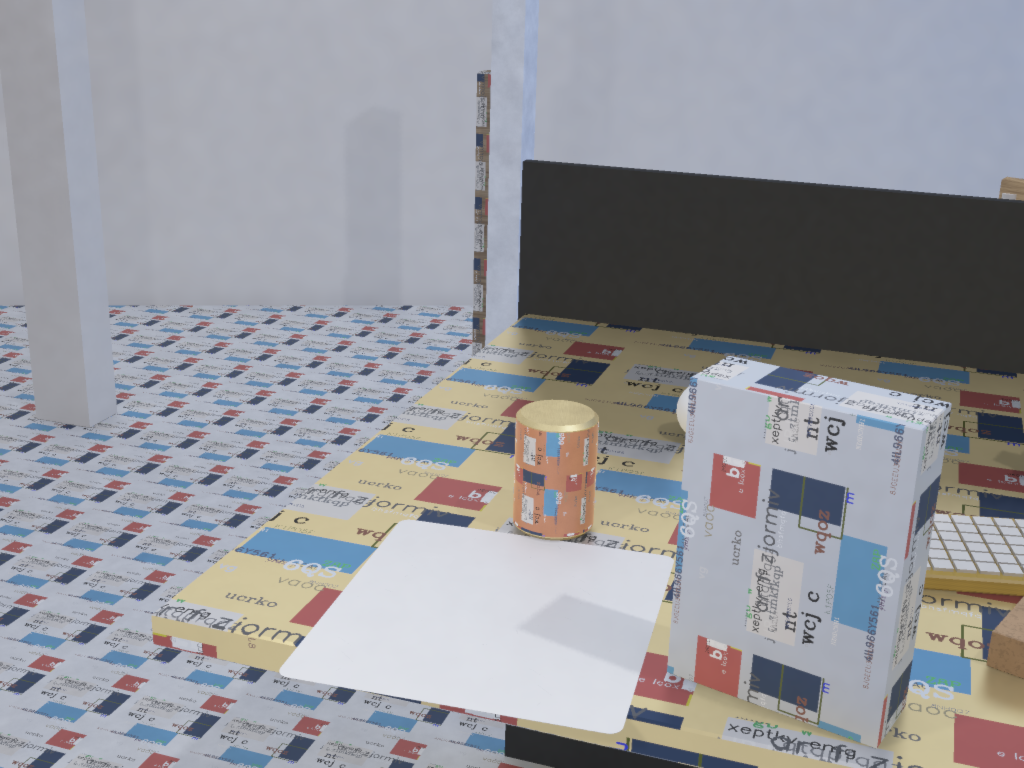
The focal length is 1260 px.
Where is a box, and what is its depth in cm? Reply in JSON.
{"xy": [804, 542], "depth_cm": 83.1}
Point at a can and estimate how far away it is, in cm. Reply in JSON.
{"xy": [555, 469], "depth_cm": 109.6}
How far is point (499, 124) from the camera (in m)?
3.035
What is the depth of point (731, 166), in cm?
455.6
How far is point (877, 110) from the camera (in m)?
4.540
